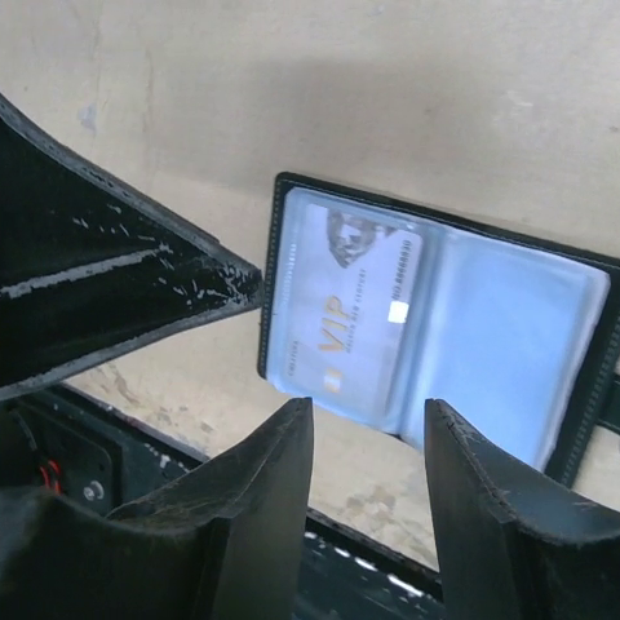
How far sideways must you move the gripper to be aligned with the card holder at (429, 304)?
That's 0.024 m to the right.
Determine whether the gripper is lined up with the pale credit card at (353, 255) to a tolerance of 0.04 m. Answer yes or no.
yes
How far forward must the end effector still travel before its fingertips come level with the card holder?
Roughly 0.075 m.
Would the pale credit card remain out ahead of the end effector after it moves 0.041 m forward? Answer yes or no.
yes
